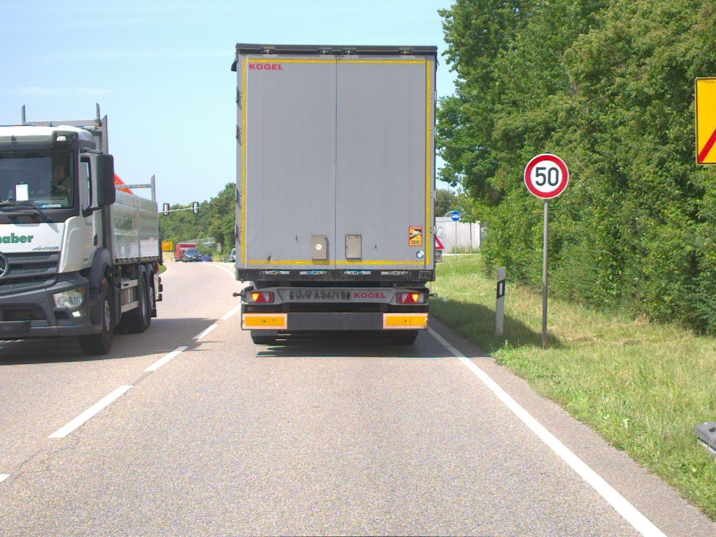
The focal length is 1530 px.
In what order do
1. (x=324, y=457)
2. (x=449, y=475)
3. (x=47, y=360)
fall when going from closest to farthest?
(x=449, y=475), (x=324, y=457), (x=47, y=360)

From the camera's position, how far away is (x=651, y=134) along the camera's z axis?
2489 centimetres

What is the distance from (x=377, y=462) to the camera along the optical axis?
415 inches

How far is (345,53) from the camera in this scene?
61.7 ft

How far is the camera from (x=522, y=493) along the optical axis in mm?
9245

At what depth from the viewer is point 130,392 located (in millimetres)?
15201

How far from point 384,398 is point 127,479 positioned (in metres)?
5.13

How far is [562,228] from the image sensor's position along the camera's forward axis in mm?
33687

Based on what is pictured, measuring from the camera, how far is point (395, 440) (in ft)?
38.3

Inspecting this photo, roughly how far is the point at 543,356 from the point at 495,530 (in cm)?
1046

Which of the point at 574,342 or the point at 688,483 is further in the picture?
the point at 574,342

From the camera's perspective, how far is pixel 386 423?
12.7 metres

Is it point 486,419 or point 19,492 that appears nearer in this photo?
point 19,492

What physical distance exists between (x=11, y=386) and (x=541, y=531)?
31.4ft

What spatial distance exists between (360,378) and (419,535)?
874cm

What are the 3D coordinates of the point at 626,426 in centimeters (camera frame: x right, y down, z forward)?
(214, 125, 1223)

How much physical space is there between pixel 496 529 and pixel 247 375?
9029 millimetres

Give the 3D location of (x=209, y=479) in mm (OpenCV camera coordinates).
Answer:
(-953, 1341, 9835)

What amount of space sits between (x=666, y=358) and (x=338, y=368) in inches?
149

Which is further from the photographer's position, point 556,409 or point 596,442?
point 556,409

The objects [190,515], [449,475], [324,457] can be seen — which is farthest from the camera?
[324,457]

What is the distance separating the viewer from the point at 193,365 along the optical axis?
60.2 feet

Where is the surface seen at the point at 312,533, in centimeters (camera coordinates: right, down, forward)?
(-24, 138, 805)
